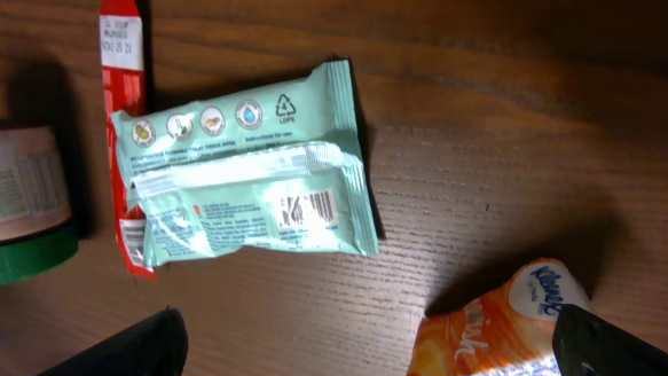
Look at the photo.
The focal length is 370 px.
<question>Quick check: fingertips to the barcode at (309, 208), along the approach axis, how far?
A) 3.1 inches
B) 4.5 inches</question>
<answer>A</answer>
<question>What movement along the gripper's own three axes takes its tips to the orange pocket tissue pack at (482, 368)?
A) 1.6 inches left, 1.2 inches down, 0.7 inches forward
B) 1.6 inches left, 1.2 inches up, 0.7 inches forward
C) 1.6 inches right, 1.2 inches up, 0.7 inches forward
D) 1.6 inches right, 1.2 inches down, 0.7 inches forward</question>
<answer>D</answer>
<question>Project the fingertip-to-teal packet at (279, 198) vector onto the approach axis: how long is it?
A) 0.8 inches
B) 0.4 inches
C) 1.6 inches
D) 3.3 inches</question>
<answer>D</answer>
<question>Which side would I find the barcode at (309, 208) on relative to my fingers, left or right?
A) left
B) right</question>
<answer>A</answer>
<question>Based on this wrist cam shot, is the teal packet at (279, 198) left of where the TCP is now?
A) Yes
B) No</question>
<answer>A</answer>
